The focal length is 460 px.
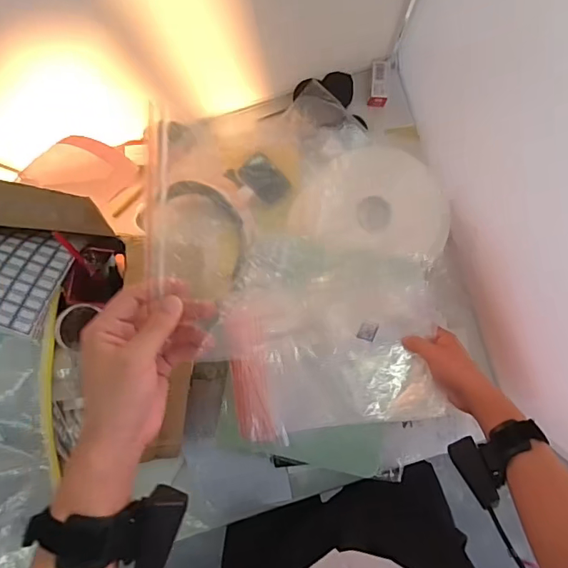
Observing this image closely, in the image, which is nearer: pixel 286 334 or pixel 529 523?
pixel 529 523

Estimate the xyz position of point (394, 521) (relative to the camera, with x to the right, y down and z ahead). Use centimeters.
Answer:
(15.6, 33.2, 65.2)

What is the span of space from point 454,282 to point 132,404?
1.685ft

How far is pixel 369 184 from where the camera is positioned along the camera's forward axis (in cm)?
63.9

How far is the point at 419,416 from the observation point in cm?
59.4

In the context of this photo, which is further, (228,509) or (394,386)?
(228,509)

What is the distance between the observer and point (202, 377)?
0.696 meters

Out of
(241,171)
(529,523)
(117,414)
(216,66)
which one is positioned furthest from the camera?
(241,171)

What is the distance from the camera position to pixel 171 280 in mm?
380

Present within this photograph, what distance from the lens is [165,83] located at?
577 mm

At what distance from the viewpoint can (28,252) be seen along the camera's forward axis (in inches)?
23.43

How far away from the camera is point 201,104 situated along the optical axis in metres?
0.641

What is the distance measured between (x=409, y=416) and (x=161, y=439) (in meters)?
0.324

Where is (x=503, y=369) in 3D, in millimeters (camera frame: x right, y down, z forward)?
(315, 122, 654)

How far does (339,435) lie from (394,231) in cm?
30.4

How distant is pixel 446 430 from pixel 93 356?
52.2cm

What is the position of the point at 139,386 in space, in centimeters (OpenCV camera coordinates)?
(-10.7, 7.6, 35.3)

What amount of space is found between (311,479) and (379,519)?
0.116m

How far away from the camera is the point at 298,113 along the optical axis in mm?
673

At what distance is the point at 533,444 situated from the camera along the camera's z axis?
471 mm

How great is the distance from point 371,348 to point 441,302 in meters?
0.144

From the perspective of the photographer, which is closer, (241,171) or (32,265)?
(32,265)

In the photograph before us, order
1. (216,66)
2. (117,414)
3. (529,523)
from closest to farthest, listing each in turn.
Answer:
(117,414) < (529,523) < (216,66)
